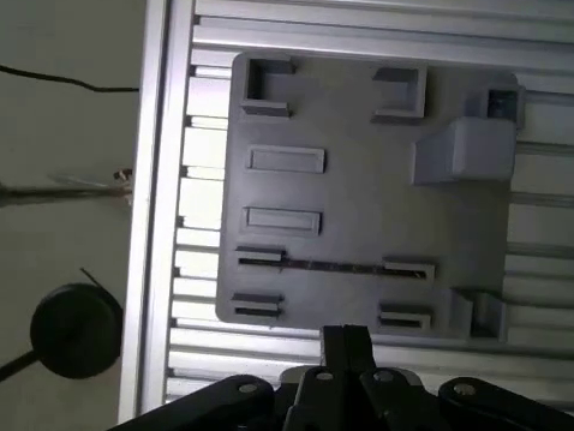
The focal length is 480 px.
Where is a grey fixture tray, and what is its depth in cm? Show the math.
Location: (344, 232)
Edges: (226, 185), (507, 206)
Size in the image = sqrt((507 - 226)^2 + (206 - 185)^2) = 282 px
Real size: about 21.4 cm
Distance from the camera = focal length * real size / size in the image = 480 * 21.4 / 282 = 36.4 cm
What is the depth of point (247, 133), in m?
0.36
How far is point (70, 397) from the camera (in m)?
1.19
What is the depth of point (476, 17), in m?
0.36
